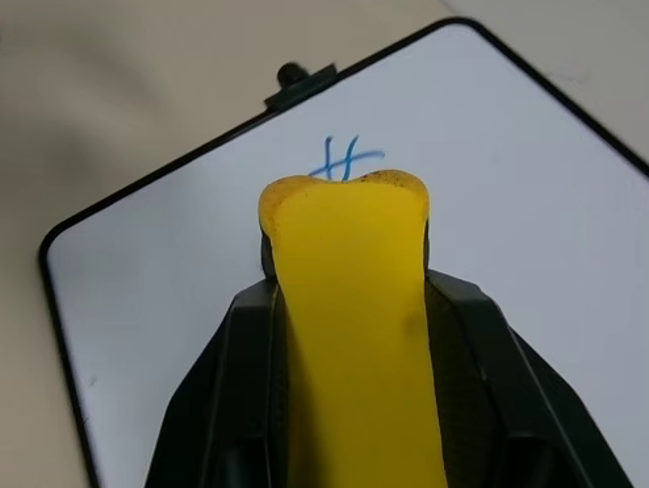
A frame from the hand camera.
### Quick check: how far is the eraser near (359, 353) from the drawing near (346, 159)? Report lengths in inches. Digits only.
4.7

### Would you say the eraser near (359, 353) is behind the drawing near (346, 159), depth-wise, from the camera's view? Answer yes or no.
No.

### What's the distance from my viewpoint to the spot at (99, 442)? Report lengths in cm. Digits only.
16.4

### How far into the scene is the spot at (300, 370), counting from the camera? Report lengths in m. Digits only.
0.090

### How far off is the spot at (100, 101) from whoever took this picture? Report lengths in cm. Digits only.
26.7

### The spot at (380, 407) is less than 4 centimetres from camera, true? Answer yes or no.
No.

